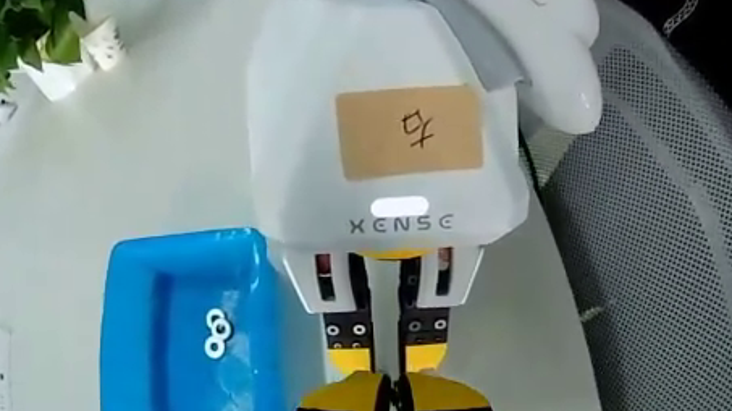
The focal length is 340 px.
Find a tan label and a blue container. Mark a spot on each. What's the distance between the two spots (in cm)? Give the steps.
Tan label: pixel (419, 128), depth ≈ 5.6 cm
Blue container: pixel (193, 395), depth ≈ 18.3 cm
Gap in the image plane ≈ 19.6 cm
Depth gap = 18.3 - 5.6 = 12.7 cm
Distance = √(gap in the image plane² + depth gap²) = √(19.6² + 12.7²) = 23.4 cm
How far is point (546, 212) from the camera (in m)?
0.31
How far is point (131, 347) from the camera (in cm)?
17.4
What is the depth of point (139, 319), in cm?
19.0
